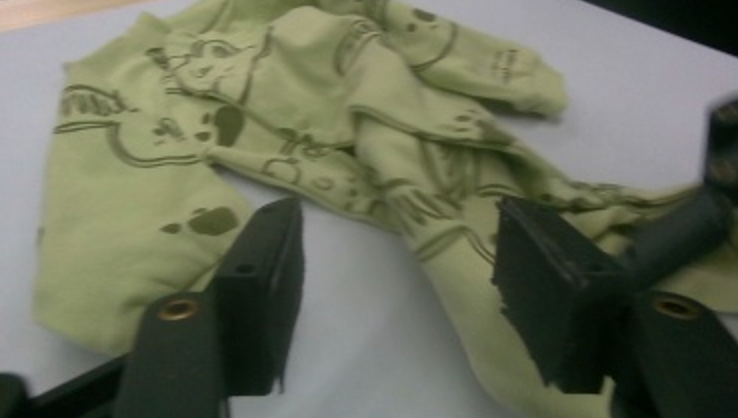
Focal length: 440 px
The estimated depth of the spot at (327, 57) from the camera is twenty-three centimetres.
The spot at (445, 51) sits twenty-eight centimetres from the camera.
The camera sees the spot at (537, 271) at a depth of eight centimetres.
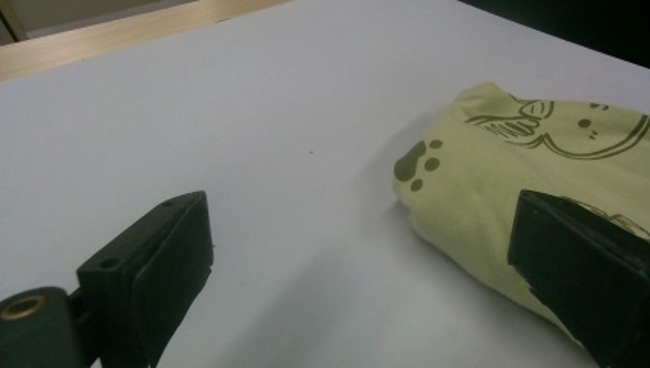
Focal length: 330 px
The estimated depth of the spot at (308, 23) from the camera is thirty-three centimetres.
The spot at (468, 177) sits sixteen centimetres from the camera.
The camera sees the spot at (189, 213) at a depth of eight centimetres.
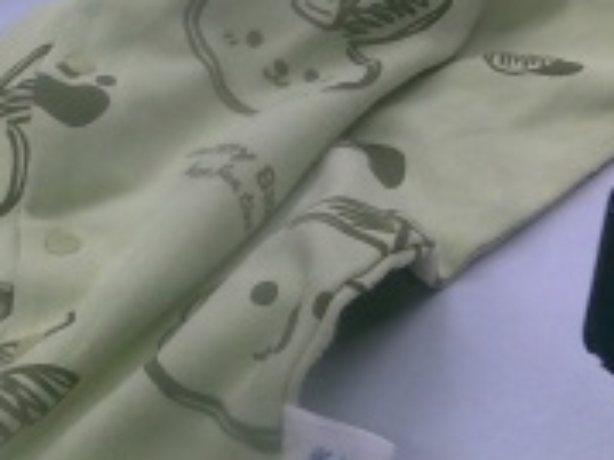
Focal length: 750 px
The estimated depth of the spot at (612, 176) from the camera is twenty-three centimetres.
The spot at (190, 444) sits sixteen centimetres from the camera.
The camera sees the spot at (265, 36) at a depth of twenty-three centimetres.
